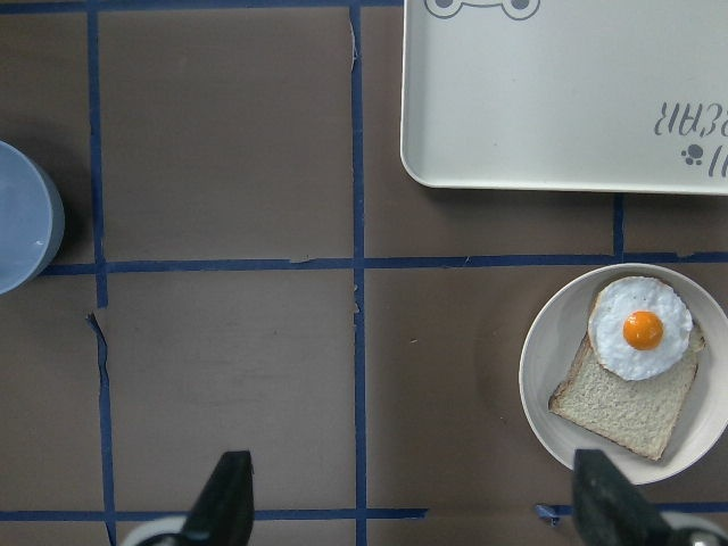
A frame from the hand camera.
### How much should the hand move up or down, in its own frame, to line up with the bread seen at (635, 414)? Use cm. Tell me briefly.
Move the gripper 10.3 cm down.

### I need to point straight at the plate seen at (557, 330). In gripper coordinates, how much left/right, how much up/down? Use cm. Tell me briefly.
Move 16.4 cm to the right and 2.9 cm down.

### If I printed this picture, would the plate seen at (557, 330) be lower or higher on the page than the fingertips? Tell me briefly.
The plate seen at (557, 330) is higher in the picture.

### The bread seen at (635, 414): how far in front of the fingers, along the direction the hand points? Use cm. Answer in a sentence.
The axial distance from the jaws to the bread seen at (635, 414) is 30.7 cm.

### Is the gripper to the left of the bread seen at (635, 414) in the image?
yes

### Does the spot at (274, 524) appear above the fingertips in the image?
No.

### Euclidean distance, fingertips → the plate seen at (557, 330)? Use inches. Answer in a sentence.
The separation between the fingertips and the plate seen at (557, 330) measures 14.4 in.

